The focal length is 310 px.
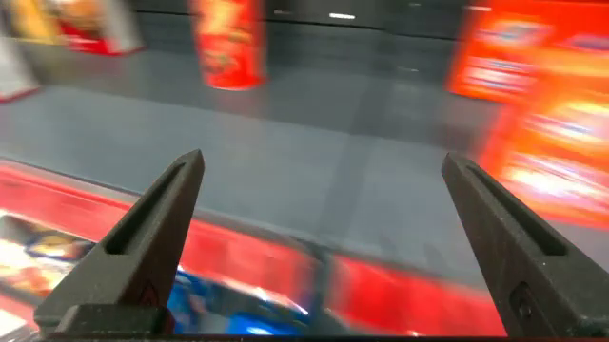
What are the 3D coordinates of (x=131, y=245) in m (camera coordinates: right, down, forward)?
(-0.045, 0.019, 0.081)

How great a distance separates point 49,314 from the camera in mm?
61

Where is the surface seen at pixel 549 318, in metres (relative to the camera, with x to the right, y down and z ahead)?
(0.056, 0.034, 0.070)

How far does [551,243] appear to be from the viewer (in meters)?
0.081

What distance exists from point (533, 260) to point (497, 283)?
1.9cm

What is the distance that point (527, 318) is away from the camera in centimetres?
7.8

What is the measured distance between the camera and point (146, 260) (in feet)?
0.250

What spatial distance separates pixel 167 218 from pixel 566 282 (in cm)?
10.1

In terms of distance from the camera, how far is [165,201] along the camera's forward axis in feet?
0.307

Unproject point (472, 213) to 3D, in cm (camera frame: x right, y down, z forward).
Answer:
(5.7, 1.4, 10.4)

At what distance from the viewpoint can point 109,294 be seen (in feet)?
0.215

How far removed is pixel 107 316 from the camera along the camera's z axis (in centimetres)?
6.0

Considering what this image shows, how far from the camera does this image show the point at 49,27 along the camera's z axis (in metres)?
0.472

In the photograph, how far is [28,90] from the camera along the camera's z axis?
0.378m
